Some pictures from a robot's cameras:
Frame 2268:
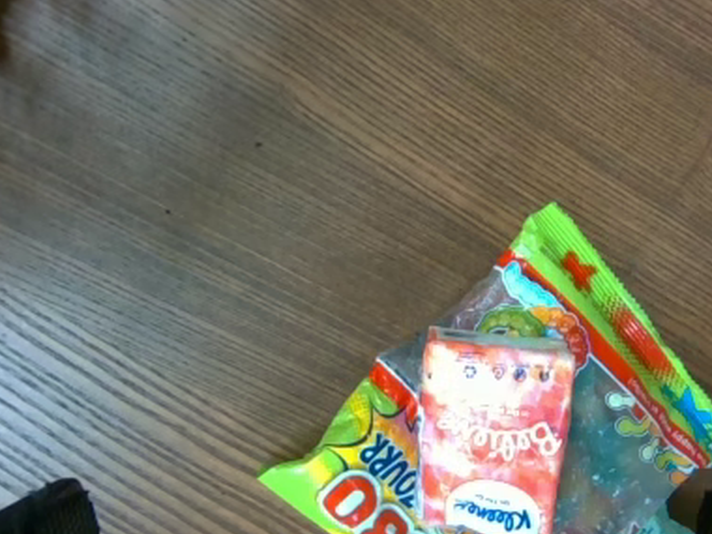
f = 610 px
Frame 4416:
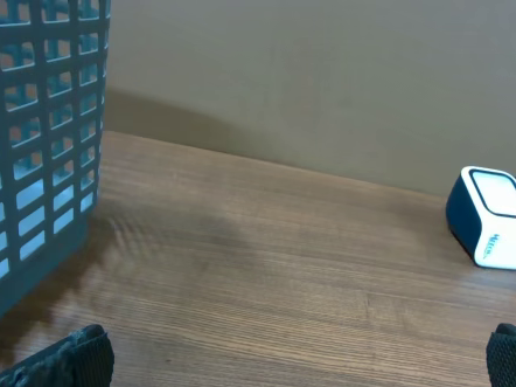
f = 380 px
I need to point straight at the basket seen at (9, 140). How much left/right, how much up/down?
0.174 m to the left, 0.011 m up
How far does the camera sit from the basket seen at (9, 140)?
0.224 m
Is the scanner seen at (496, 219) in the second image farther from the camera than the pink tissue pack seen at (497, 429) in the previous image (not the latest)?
yes
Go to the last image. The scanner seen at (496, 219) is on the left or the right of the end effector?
right
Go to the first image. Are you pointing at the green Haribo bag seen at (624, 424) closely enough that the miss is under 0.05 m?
no
